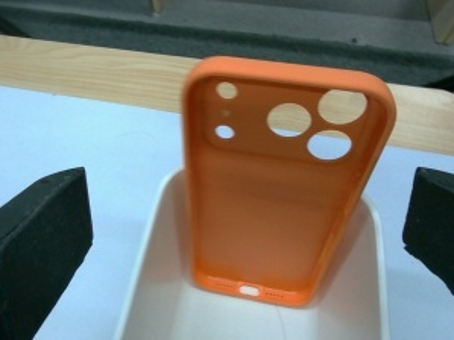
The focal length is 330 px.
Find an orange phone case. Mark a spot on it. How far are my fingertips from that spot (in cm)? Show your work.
Where the fingertips would meet: at (242, 176), depth ≈ 11.2 cm
Orange phone case: at (274, 196), depth ≈ 15.3 cm
Forward = object depth - fingertip depth = 15.3 - 11.2 = 4.1 cm
Right of the fingertips ≈ 1.8 cm
Down from the fingertips ≈ 1.2 cm
Straight-line distance = √(forward² + right² + down²) = √(4.1² + 1.8² + 1.2²) = 4.6 cm
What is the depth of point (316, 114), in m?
0.123
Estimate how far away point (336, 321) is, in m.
0.167
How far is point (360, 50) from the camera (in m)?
1.281
